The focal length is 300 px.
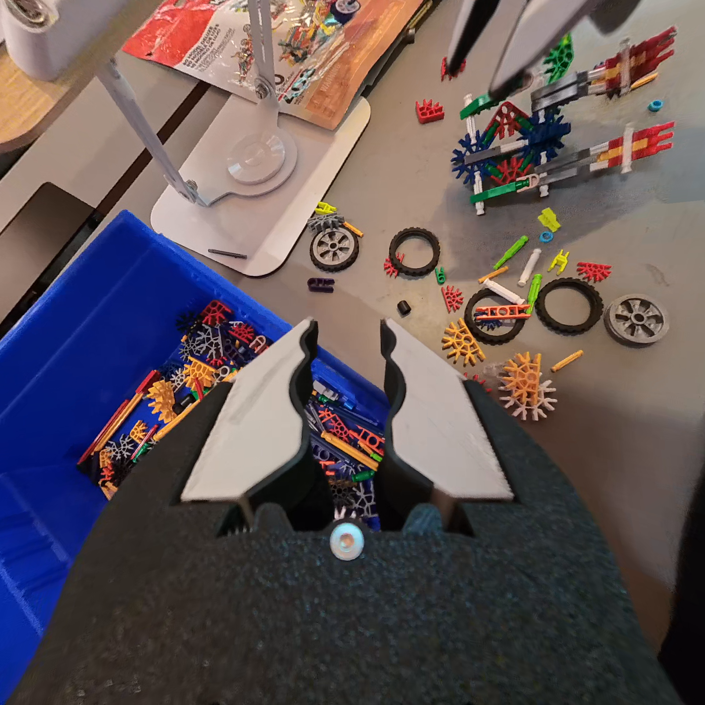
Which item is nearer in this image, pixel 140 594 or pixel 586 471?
pixel 140 594

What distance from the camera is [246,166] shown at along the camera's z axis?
29.9cm

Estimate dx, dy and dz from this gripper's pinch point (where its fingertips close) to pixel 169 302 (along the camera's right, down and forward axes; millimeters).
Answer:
(-149, -25, 89)

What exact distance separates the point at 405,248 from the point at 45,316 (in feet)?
0.855

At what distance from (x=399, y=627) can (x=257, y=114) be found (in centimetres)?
42.3

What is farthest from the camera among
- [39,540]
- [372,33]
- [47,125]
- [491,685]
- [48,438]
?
[372,33]

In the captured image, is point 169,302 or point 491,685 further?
point 169,302

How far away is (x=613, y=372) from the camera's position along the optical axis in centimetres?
21.6

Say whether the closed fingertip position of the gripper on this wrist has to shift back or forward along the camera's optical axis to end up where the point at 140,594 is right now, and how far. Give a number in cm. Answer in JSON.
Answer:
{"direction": "back", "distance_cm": 10.6}

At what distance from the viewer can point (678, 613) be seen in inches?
6.98

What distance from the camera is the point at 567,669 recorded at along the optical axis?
1.51 inches

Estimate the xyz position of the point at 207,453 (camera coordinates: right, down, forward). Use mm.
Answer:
(-35, 24, 71)

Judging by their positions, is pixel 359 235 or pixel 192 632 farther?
pixel 359 235

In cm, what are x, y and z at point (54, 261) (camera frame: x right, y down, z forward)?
(-32.7, -9.9, 32.4)

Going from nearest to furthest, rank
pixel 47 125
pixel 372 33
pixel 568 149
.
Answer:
pixel 47 125 → pixel 568 149 → pixel 372 33

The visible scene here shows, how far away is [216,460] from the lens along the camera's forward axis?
6.9 cm

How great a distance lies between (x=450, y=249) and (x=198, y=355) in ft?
0.796

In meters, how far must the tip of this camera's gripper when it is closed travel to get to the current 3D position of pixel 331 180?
0.208

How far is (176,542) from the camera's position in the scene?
0.055 meters

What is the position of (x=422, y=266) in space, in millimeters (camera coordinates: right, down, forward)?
(61, -75, 258)

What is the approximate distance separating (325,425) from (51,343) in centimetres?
19.0

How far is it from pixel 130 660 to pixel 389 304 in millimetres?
238

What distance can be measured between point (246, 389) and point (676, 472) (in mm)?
277

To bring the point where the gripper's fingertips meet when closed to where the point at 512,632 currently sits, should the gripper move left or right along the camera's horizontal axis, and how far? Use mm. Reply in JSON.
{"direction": "right", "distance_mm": 22}

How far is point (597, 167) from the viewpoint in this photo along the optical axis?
237 millimetres

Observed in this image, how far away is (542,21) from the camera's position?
12.4cm

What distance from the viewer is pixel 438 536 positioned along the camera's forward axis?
52mm
